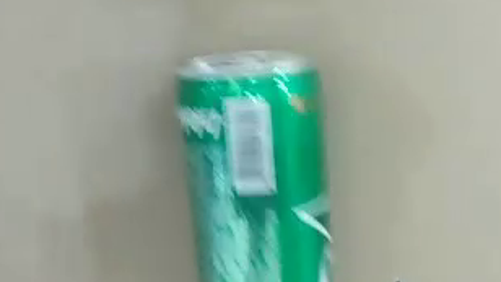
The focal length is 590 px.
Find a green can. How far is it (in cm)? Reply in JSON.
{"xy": [249, 113], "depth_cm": 18.4}
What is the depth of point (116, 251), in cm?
24.7
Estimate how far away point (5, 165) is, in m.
0.236
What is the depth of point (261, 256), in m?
0.197
